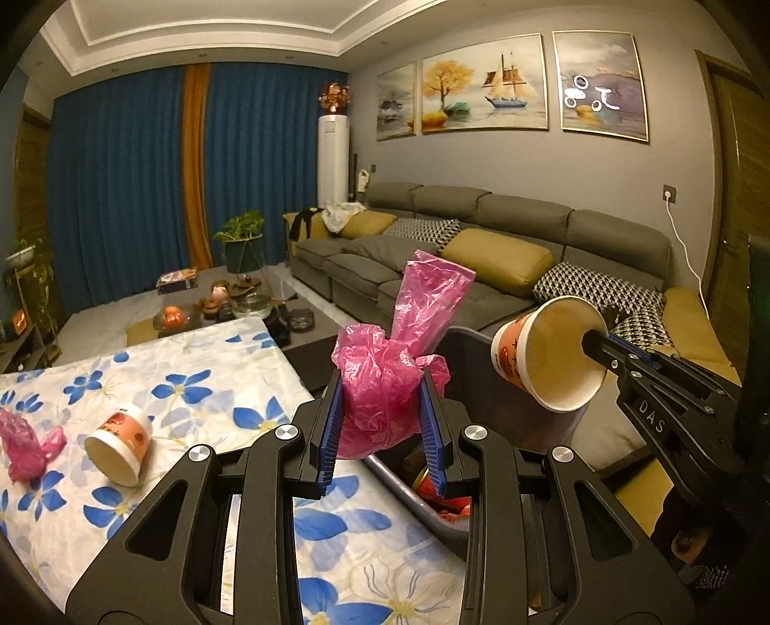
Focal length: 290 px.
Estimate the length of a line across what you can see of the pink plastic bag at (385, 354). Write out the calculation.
Physical size ≈ 5.4 cm
Opposite edges: (336, 343), (448, 370)
Size in the image = √((448 - 336)² + (370 - 343)²) = 115 px
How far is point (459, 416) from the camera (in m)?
0.088
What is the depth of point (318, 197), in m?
3.188
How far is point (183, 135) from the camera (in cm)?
211.4
